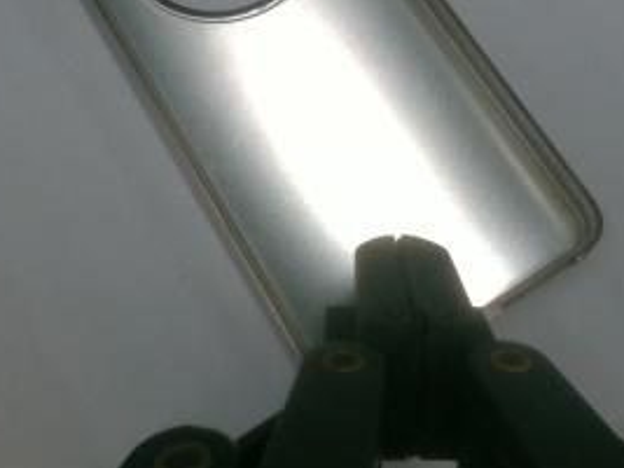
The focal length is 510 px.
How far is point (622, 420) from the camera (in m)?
0.120
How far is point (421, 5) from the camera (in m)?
0.143
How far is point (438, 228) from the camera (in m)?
0.130
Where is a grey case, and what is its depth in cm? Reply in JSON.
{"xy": [347, 101], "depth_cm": 13.7}
